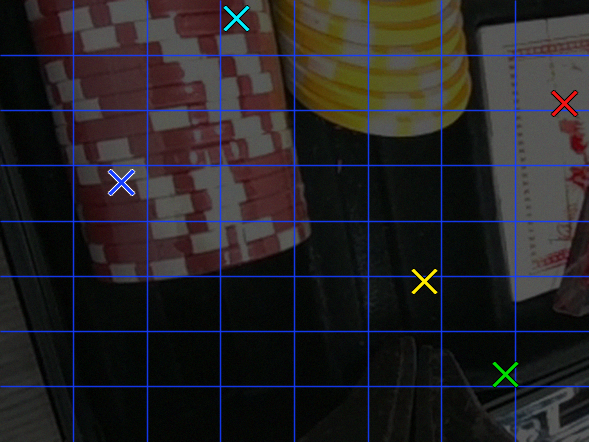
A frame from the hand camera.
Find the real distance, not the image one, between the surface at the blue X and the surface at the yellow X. 8.4 cm
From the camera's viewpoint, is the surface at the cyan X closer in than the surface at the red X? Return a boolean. true
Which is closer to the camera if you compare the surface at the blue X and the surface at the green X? the surface at the blue X
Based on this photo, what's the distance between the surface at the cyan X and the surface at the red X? 9.1 cm
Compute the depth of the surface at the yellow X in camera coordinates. 18.6 cm
